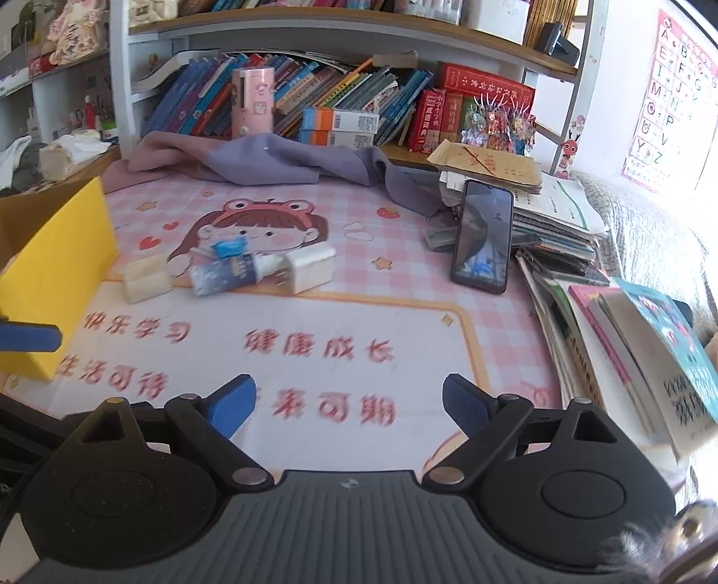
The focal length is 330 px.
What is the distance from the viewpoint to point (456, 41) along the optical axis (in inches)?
18.56

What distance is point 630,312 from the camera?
10.20 inches

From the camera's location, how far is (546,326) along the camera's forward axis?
1.123 ft

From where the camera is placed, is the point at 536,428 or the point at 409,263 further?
the point at 409,263

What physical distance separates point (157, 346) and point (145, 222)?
0.260 meters

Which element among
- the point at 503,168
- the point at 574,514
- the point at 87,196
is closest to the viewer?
the point at 574,514

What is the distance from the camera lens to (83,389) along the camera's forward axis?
0.765ft

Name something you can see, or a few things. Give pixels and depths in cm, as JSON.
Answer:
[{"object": "pink cartoon cloth", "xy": [404, 251], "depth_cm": 44.2}, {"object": "table before crowded bookshelves", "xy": [404, 273], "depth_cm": 40.5}]

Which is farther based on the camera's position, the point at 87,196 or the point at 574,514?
the point at 87,196

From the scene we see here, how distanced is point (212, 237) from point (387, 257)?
0.236 meters

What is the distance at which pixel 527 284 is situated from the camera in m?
0.394

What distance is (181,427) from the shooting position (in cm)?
7.1

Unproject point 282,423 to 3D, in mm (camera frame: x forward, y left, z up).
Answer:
(248, 51, -98)

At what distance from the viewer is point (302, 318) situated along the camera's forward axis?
0.334 m

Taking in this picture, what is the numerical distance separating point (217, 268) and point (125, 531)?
1.040 ft

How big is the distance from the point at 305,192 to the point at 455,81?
1.335ft

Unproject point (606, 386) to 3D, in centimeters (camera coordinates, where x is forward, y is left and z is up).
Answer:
(24.2, -24.9, -8.3)

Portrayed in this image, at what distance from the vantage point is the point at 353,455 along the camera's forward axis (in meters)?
0.235
